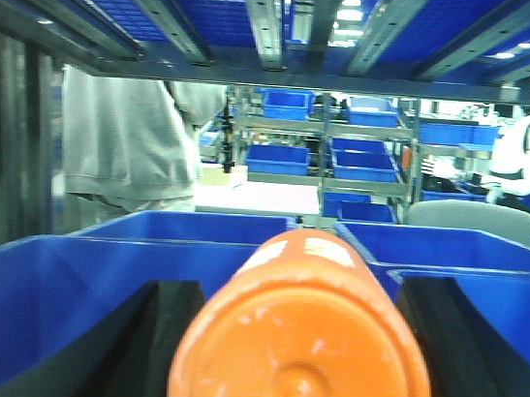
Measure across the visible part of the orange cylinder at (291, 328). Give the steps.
Real size ≈ 4.4 cm
Endpoints: (188, 328), (410, 328)
Apparent size = 410 - 188 = 222 px
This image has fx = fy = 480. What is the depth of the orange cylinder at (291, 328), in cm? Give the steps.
Distance from the camera = focal length · real size / apparent size = 480 · 4.4 / 222 = 9.5 cm
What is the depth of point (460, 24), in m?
0.715
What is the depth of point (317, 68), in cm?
98.5
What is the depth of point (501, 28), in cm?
62.3
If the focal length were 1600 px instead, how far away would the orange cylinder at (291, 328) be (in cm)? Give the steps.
Distance from the camera = focal length · real size / apparent size = 1600 · 4.4 / 222 = 31.7 cm
